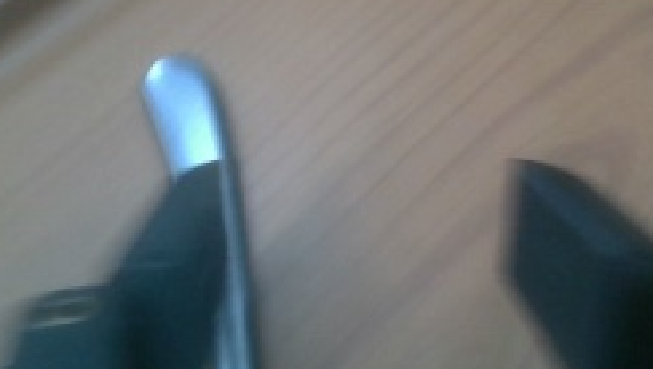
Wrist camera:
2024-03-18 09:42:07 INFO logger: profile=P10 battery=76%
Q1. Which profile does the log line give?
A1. P10

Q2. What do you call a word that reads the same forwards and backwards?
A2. A palindrome

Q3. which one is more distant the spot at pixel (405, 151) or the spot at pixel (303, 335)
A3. spot at pixel (405, 151)

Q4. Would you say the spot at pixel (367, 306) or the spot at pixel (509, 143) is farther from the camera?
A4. spot at pixel (509, 143)

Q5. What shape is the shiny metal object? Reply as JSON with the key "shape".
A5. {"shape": "long and narrow with a rounded end"}

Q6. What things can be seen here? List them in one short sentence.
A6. A slim metal object, a wood-grain surface and two dark gripper fingers.

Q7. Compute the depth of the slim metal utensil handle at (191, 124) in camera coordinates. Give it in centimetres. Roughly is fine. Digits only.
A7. 14

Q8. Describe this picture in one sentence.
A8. A blurry close-up shows a slim, shiny metal object lying on a wood-grain surface, with the dark fingers of a gripper at the lower edges.

